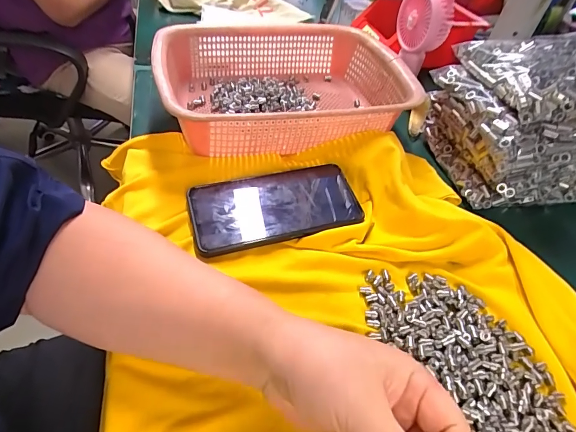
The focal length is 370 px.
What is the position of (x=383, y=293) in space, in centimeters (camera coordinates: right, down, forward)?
(8.2, 6.6, 32.6)

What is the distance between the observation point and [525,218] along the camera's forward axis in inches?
17.68

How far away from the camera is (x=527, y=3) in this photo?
1.321 ft

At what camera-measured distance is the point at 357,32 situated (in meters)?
0.520

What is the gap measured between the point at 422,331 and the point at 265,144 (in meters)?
0.233

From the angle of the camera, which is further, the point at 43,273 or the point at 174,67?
the point at 174,67

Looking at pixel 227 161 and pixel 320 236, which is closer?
pixel 320 236

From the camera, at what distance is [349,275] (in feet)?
1.113

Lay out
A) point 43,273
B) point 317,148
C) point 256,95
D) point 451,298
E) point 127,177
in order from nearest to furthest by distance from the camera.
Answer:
point 43,273 → point 451,298 → point 127,177 → point 317,148 → point 256,95

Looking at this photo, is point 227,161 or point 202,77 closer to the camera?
point 227,161

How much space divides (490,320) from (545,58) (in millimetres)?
267

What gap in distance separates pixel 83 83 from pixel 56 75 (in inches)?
2.64

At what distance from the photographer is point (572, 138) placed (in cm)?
36.0

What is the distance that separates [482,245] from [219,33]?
0.404 m

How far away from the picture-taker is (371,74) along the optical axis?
50.7 centimetres

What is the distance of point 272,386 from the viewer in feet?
0.694

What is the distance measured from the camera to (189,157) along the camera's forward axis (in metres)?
0.401

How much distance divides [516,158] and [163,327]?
33.6 cm

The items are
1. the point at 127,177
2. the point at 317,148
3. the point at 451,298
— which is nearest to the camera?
the point at 451,298

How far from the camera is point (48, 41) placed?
0.846 metres

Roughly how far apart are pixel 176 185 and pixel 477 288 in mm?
306

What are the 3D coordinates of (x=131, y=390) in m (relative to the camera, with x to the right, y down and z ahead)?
(-0.105, 0.117, 0.249)

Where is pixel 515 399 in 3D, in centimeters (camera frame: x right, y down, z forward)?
(15.9, 12.8, 27.1)
